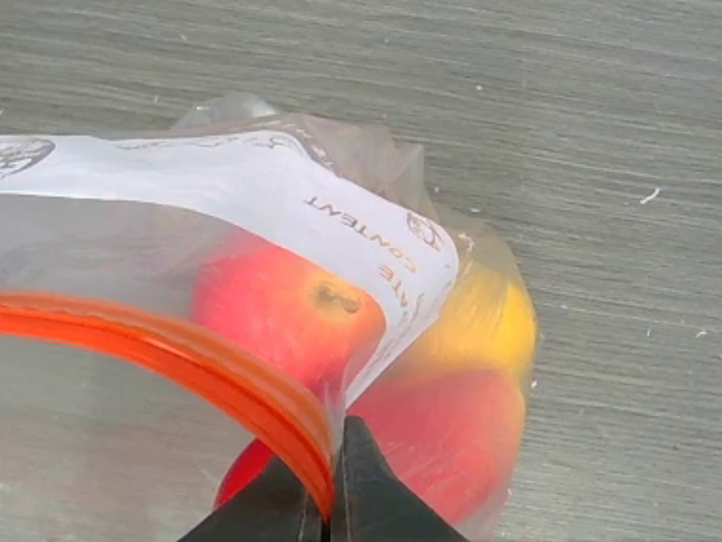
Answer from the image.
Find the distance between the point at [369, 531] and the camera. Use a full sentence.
Judging by eye, the point at [369, 531] is 3.3 in from the camera.
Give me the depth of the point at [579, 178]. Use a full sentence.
Measured from the camera, the point at [579, 178] is 15.1 in away.
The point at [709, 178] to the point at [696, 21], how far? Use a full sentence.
The 3D distance between the point at [709, 178] and the point at [696, 21] comes to 3.3 in.
